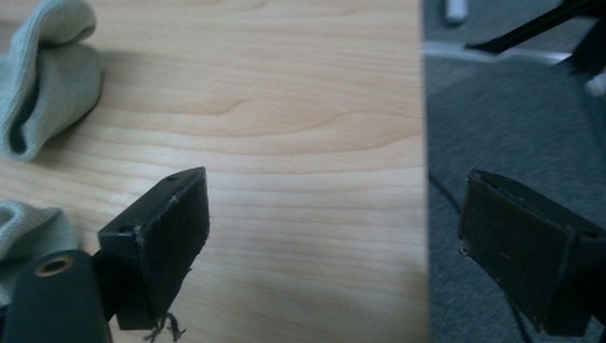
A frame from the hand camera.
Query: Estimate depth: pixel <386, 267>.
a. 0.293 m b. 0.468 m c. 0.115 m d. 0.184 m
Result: c.
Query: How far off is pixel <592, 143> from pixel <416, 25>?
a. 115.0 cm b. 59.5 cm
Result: a.
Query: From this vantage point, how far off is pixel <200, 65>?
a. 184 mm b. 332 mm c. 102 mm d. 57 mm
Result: a.
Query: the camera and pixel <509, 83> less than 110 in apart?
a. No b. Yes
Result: b.
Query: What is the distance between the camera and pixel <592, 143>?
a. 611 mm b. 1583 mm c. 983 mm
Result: c.
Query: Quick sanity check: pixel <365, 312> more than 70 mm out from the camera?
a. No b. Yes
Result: b.
